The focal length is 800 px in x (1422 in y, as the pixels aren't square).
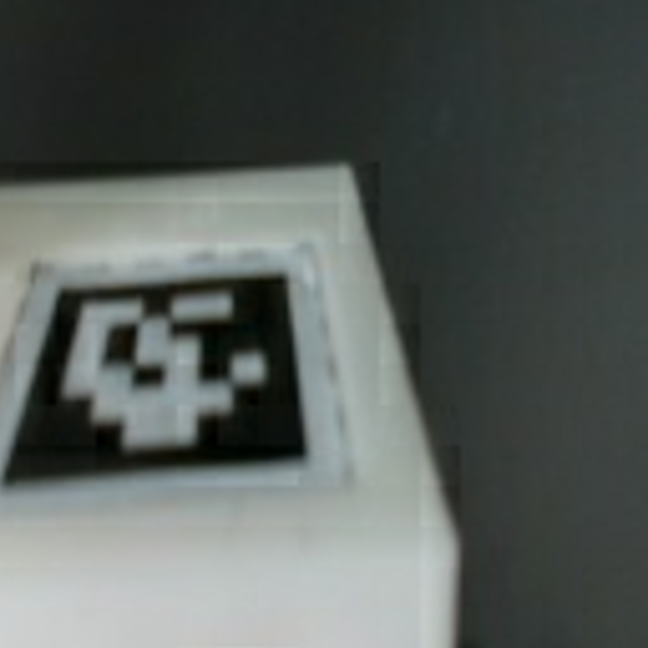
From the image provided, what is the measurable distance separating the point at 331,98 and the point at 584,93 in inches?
1.69

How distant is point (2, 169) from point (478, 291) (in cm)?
8.6

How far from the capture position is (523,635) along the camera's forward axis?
0.542ft

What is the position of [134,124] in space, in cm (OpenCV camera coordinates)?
(-3.3, -2.0, 13.6)

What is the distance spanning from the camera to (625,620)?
165 millimetres

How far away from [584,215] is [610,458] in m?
0.03

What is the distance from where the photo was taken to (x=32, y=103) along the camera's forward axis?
0.442 feet

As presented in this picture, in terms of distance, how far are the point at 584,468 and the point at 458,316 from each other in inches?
1.22

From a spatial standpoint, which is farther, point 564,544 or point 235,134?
point 564,544

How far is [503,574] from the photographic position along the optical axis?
0.16 metres

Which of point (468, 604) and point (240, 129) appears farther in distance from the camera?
point (468, 604)

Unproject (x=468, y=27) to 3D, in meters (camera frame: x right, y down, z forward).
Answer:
(0.024, -0.028, 0.136)

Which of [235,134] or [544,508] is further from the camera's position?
[544,508]

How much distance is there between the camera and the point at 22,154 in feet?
0.45

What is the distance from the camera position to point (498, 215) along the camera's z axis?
0.14m

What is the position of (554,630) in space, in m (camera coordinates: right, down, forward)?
(0.046, 0.034, 0.165)

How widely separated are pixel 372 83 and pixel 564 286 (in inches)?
1.63

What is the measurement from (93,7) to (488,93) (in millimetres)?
68

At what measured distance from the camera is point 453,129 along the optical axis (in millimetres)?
140

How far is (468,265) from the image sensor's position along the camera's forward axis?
0.15 m

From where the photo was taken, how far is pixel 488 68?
0.14m
